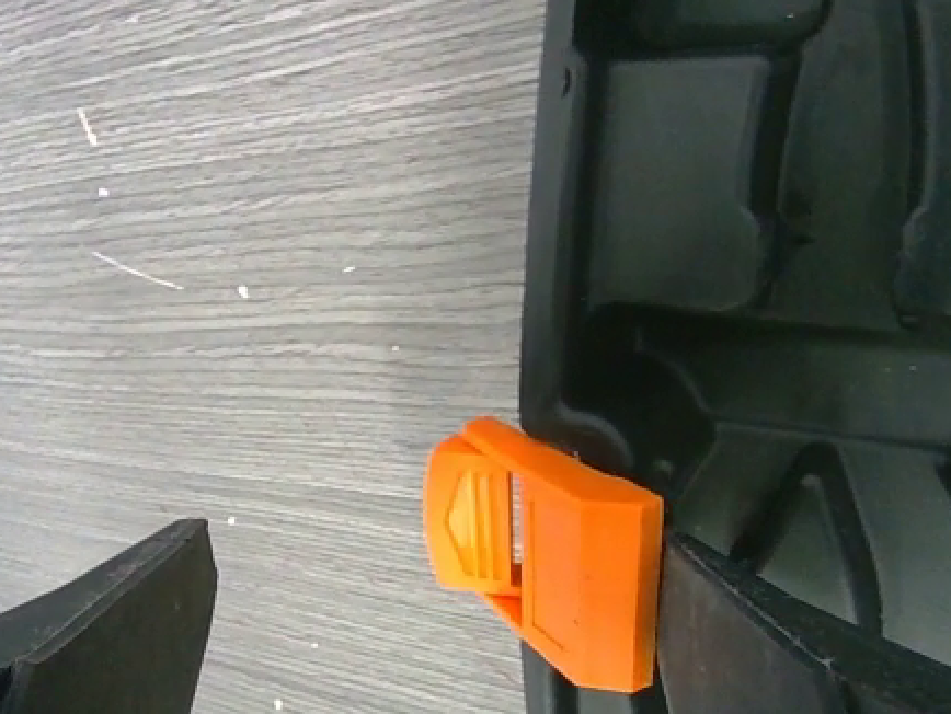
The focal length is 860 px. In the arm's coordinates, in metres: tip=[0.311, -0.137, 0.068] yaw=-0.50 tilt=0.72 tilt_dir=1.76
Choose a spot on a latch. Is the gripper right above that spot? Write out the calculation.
Latch: pixel (540, 577)
Going straight down, the gripper lands at: (448, 528)
Offset right in the image ≈ 0.021 m
Offset up in the image ≈ 0.000 m
Image right, in the arm's axes = (cos(yaw), sin(yaw)) = (cos(-0.50), sin(-0.50)) = (0.878, -0.479)
Image up, in the arm's axes = (-sin(yaw), cos(yaw)) = (0.479, 0.878)
Move = offset right * image right + offset up * image up = 0.021 * (0.878, -0.479) + 0.000 * (0.479, 0.878) = (0.018, -0.010) m
Target = tip + move = (0.311, -0.137) + (0.018, -0.010) = (0.329, -0.147) m
Distance to move = sqrt(0.018^2 + (-0.010)^2) = 0.021 m
Lined up (within 0.02 m)? 0.021 >= 0.02, so no
